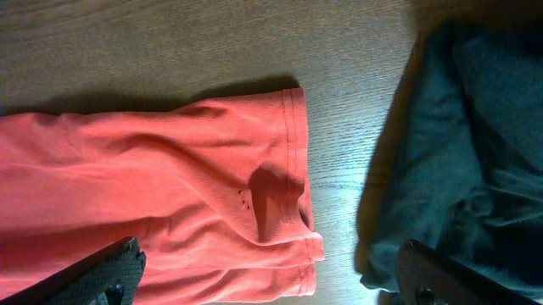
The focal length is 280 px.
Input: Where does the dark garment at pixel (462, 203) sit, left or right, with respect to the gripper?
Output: right
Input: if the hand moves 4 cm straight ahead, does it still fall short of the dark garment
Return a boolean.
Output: True
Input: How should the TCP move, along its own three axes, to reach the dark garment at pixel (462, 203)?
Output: Right by 14.9 cm, down by 5.3 cm and forward by 10.4 cm
